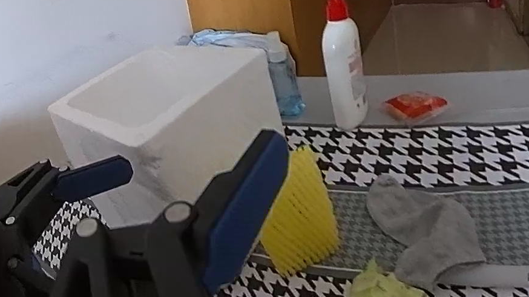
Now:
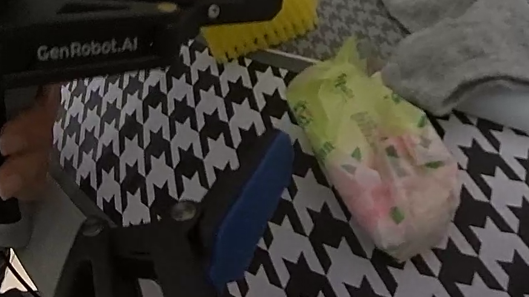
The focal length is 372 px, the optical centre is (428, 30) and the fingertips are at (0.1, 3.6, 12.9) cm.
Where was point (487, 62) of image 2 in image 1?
[450, 259]
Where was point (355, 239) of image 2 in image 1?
out of view
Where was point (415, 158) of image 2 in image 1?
out of view
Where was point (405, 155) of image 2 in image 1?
out of view
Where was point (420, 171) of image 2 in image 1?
out of view
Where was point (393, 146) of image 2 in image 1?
out of view
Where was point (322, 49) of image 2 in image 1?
[349, 261]
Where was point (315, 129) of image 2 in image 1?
out of view
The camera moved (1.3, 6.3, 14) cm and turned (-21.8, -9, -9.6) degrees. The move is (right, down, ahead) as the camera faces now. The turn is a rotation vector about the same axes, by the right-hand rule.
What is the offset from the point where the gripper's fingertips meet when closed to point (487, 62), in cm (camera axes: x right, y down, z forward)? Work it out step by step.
Match in image 1: (450, 259)
Lens distortion: too large to triangulate
Estimated depth ~ 15.1 cm
Right of the camera = (x - centre x) * depth / focal length = (487 - 428) * 15.1 / 372 = 2.4 cm
Down from the camera = (y - centre y) * depth / focal length = (62 - 30) * 15.1 / 372 = 1.3 cm
Offset = (right, down, depth) - fingertips = (2.4, 1.3, 15.1) - (0.1, 3.6, 12.9) = (2.3, -2.3, 2.2) cm
Would closing now pinch that exact spot? no
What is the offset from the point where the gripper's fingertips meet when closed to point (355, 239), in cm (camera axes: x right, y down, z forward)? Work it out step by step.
Match in image 1: out of view, so can't triangulate
Estimated depth ~ 11.7 cm
Right of the camera ~ -2.6 cm
Down from the camera ~ 7.5 cm
Offset = (right, down, depth) - fingertips = (-2.6, 7.5, 11.7) - (0.1, 3.6, 12.9) = (-2.7, 3.9, -1.2) cm
Would closing now pinch that exact spot? no
